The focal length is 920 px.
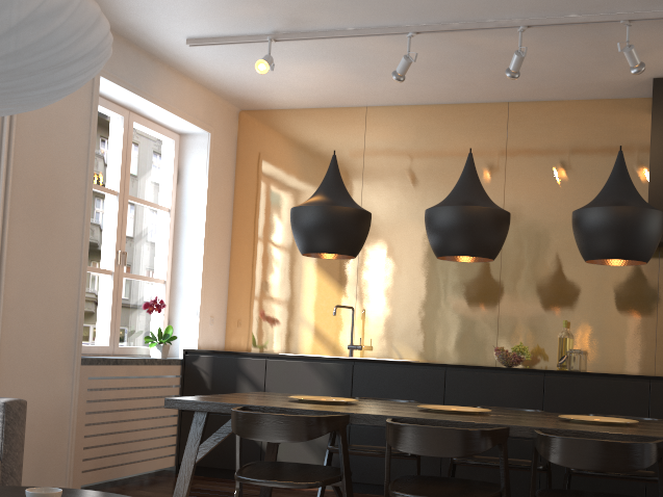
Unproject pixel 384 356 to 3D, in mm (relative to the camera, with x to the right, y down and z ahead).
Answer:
(393, 797, 6754)

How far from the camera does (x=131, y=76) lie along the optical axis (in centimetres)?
592

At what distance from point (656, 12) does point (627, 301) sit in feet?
7.02

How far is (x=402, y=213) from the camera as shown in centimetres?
684

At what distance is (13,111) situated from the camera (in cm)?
231

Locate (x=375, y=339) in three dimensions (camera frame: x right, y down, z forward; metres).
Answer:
(0.32, 0.68, 6.79)

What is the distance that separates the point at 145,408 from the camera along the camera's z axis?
617 centimetres

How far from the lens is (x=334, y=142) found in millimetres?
7092

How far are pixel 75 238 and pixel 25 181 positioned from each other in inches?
20.8

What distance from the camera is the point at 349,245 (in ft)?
14.8

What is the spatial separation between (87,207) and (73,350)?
2.77 ft

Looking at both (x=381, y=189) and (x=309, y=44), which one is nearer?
(x=309, y=44)

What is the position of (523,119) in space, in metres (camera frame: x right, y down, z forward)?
(1.37, -0.92, 6.62)

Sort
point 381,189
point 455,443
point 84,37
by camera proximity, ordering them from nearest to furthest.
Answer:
point 84,37
point 455,443
point 381,189

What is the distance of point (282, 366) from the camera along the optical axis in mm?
6259

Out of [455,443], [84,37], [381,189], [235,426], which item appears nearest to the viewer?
[84,37]

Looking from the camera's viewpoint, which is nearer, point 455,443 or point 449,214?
point 455,443

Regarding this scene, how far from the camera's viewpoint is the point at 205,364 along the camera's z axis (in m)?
6.45

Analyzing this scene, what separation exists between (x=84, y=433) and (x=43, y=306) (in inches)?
33.8

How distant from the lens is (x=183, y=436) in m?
6.44

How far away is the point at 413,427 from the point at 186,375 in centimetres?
326

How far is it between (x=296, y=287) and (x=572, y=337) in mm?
2104

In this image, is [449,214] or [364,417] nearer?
[364,417]
